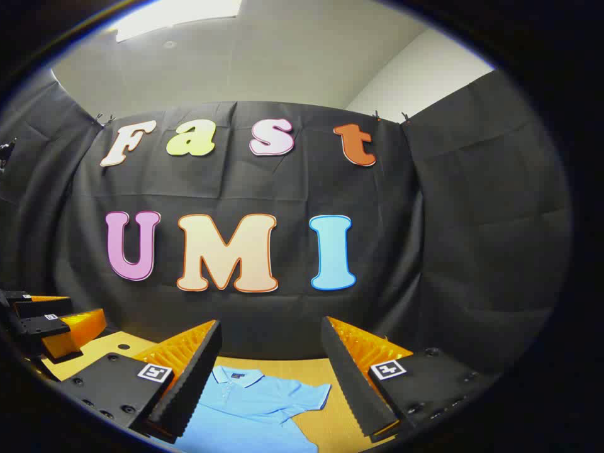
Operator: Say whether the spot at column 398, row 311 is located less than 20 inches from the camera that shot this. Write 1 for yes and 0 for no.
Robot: 0
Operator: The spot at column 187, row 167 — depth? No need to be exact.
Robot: ~68 centimetres
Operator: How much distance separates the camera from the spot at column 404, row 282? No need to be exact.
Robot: ~76 centimetres
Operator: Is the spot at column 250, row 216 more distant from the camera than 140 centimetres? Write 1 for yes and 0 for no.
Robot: 0
